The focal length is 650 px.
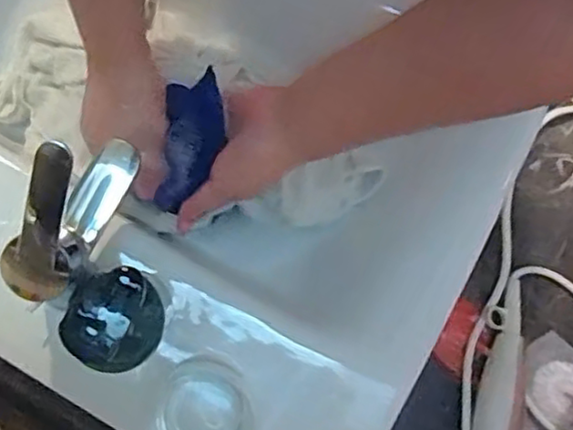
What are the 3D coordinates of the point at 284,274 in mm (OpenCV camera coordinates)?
(-4, 51, 588)

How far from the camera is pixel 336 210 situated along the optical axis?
23.73 inches

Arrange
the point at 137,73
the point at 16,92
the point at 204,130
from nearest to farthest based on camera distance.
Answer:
the point at 137,73 < the point at 204,130 < the point at 16,92

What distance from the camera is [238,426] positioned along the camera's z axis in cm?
50.0

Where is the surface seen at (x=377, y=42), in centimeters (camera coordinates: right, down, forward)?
(6.2, -12.0, 44.8)

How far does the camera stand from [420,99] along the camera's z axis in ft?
1.409

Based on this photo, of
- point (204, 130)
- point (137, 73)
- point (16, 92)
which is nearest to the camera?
point (137, 73)

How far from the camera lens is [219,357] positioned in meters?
0.508

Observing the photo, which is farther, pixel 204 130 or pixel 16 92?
pixel 16 92

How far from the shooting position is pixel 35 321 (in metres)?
0.499

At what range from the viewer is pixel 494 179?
552mm

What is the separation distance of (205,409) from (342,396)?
0.104 meters

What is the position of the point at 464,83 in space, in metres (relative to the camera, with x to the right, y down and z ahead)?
(0.108, -0.082, 0.410)

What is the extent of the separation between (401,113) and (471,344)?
0.280 meters

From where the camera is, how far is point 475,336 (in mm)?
630

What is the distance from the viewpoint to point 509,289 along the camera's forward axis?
631mm

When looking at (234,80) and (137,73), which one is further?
(234,80)

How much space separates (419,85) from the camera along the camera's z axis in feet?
1.411

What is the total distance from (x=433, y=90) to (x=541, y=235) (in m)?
0.288

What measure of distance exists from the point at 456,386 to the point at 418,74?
318mm

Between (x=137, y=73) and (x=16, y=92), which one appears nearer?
(x=137, y=73)

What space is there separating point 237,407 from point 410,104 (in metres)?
0.256

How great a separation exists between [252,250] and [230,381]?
0.467ft
